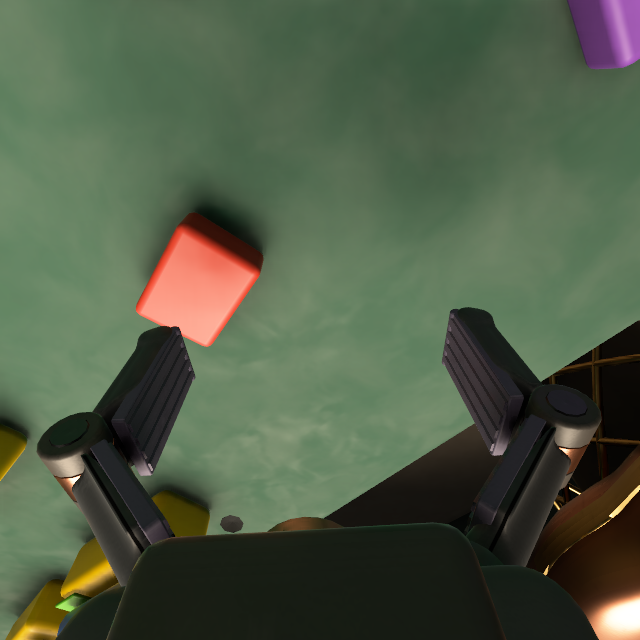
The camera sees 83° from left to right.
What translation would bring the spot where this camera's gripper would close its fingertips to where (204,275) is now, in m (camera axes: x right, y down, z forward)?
(-0.050, -0.028, 0.024)

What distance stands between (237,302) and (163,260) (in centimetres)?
3.6

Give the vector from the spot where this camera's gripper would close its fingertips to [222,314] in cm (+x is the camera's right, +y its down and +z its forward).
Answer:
(-4.5, -1.1, 3.5)

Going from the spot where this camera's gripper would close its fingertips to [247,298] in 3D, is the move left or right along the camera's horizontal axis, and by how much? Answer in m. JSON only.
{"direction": "left", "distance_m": 0.037}

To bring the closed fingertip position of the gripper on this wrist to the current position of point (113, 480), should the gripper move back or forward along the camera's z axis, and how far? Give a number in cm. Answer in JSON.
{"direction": "back", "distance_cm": 5.8}

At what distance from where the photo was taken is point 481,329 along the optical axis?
0.116 m

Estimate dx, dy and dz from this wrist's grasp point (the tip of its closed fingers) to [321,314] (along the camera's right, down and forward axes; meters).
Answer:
(0.002, -0.012, 0.063)

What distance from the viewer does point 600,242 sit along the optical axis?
0.593ft

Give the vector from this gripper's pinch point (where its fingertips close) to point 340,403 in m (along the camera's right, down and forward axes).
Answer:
(0.015, 0.046, 0.101)

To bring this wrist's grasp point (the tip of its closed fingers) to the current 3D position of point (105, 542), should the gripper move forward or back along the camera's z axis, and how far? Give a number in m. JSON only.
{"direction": "back", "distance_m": 0.060}

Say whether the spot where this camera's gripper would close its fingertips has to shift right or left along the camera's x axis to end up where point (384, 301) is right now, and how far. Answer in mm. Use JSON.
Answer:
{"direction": "right", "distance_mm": 36}

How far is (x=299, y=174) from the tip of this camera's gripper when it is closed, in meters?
0.077

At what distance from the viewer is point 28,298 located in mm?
188

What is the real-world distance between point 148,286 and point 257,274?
0.050m

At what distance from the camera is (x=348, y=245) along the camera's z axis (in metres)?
0.178

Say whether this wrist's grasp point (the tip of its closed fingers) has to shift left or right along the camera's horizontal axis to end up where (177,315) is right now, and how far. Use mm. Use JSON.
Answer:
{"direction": "left", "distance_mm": 66}

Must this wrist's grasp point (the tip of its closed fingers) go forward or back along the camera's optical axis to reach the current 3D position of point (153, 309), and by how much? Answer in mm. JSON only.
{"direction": "forward", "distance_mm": 32}

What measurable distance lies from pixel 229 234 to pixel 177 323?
0.049 metres

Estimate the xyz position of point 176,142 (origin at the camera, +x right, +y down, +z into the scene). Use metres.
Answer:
(-0.060, -0.074, 0.150)

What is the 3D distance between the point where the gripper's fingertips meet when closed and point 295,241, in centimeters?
6.2
